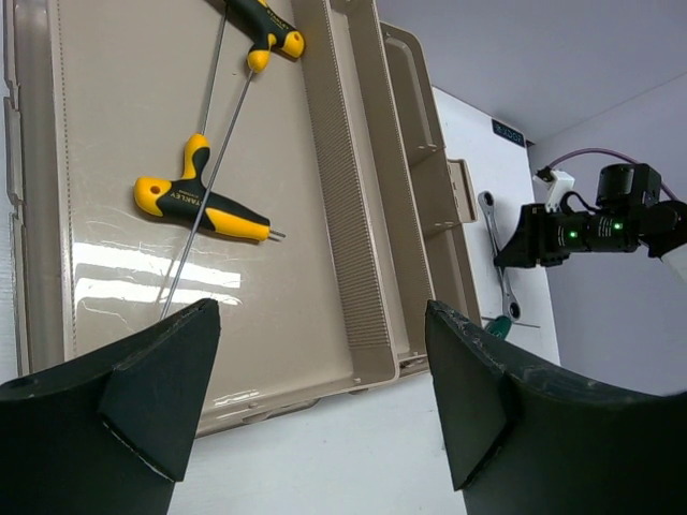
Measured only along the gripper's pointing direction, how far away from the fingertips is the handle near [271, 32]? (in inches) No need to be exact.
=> approximately 9 in
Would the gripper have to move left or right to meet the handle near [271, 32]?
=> left
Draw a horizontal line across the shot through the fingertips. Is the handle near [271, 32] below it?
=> no
